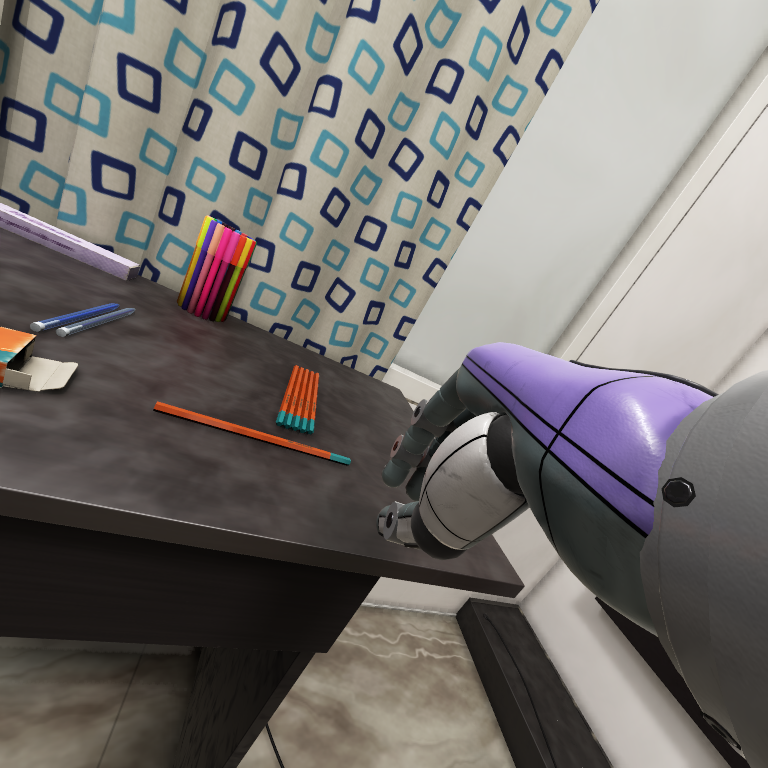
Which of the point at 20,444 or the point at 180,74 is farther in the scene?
the point at 180,74

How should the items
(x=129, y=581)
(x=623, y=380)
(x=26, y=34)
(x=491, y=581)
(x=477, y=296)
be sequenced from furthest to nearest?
1. (x=477, y=296)
2. (x=26, y=34)
3. (x=491, y=581)
4. (x=129, y=581)
5. (x=623, y=380)

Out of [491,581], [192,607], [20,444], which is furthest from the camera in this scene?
[491,581]

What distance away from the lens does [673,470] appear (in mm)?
45

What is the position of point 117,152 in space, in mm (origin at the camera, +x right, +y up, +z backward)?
(-371, 322, -444)

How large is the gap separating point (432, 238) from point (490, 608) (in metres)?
1.297

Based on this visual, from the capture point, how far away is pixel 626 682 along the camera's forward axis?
934 mm

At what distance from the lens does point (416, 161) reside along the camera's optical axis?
53.1 cm

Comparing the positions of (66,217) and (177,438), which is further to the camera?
(66,217)

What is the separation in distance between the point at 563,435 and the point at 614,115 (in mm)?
941

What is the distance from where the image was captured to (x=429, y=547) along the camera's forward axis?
109 mm

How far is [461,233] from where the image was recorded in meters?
0.623

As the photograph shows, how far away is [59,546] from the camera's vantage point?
19.7 centimetres

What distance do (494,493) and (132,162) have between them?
2.116 feet

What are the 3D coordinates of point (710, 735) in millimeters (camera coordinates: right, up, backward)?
(751, -808, -734)

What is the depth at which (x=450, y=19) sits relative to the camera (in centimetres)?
49.0

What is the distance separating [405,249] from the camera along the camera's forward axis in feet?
1.978

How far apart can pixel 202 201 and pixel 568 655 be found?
161.1 cm

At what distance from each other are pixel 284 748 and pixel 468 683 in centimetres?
60.4

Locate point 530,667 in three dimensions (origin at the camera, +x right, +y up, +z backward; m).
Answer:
(0.482, -0.933, -1.051)

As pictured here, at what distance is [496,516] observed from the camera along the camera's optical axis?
0.292 feet

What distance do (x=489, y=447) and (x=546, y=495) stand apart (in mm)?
23

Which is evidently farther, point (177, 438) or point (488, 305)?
point (488, 305)
